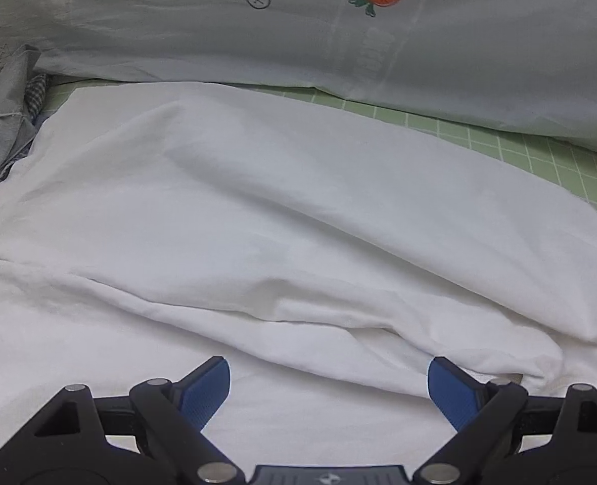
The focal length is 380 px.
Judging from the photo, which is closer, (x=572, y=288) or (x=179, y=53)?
(x=572, y=288)

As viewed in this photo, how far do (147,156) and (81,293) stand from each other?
0.545 feet

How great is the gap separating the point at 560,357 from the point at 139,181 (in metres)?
0.428

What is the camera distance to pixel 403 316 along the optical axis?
262mm

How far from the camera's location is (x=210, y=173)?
0.339 metres

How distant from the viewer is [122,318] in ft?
0.935

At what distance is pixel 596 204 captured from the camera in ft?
1.135

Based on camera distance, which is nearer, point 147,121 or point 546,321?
point 546,321

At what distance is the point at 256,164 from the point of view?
0.335 meters

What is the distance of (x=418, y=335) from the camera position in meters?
0.252

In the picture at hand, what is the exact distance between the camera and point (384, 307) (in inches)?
10.50

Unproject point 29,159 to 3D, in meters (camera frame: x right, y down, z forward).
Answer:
(-0.379, -0.123, 0.422)

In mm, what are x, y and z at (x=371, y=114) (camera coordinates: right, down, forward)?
(85, -156, 432)

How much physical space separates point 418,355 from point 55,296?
12.97 inches

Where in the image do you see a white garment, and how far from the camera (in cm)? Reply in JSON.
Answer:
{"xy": [278, 220], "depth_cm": 31.1}

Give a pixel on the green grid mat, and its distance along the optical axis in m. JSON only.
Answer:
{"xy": [556, 154], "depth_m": 0.388}

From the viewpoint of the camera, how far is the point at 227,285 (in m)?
0.282

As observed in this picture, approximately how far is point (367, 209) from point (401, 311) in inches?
3.73

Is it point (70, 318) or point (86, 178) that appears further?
point (86, 178)
